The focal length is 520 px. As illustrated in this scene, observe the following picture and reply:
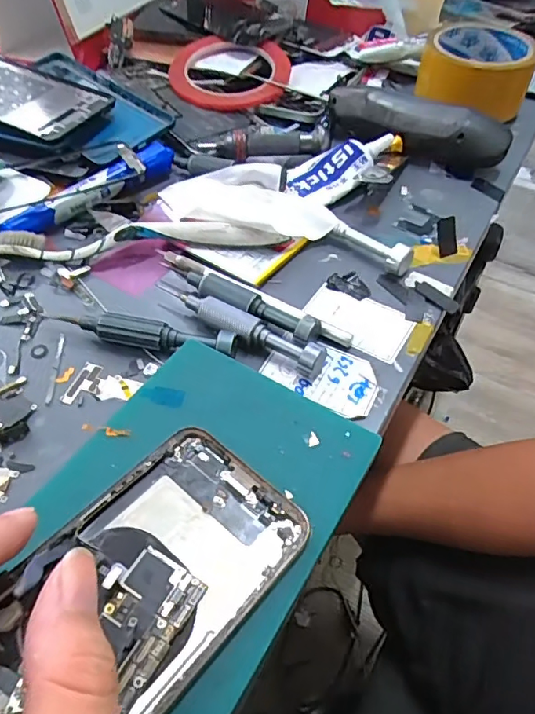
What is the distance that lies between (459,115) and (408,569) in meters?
0.386

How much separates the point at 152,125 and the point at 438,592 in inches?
18.16

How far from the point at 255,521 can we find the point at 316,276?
17.2 cm

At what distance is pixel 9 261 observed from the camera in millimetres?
318

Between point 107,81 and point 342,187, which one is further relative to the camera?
point 107,81

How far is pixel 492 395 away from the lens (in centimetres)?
118.6

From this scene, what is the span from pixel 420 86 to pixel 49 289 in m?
0.415

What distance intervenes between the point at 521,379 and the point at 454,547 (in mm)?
883

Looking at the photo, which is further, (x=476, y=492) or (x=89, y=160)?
(x=476, y=492)

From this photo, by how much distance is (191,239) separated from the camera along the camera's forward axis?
0.324 m

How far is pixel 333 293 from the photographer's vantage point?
314 mm

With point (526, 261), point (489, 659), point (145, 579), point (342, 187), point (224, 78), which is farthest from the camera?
point (526, 261)

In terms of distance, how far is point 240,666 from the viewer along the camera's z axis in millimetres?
175

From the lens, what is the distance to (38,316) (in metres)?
0.290

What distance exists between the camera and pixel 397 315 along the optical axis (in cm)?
30.5

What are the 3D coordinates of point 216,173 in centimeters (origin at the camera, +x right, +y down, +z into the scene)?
(-3.7, -13.1, 37.0)

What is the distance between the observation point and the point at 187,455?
219 millimetres

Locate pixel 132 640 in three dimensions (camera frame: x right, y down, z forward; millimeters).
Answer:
(-44, 92, 169)

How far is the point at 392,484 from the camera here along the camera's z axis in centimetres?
49.1

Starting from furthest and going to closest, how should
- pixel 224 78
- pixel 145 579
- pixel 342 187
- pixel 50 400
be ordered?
pixel 224 78 → pixel 342 187 → pixel 50 400 → pixel 145 579

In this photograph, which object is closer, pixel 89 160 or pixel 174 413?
pixel 174 413

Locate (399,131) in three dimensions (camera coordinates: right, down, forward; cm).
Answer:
(10.3, -17.5, 40.7)

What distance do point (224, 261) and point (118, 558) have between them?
19.1 cm
